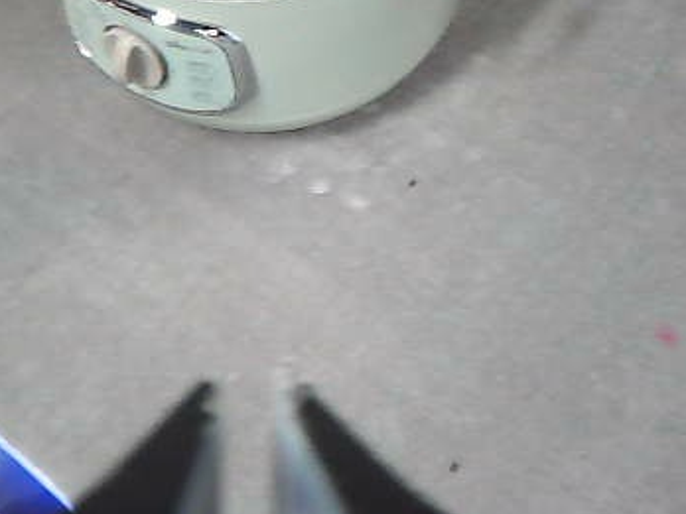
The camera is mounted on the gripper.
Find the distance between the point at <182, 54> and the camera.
44.8 cm

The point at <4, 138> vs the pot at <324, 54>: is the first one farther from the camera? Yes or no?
yes

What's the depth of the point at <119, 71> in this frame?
46.1 cm

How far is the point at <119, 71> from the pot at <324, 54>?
10.9 cm

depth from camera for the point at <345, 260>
50.3 cm

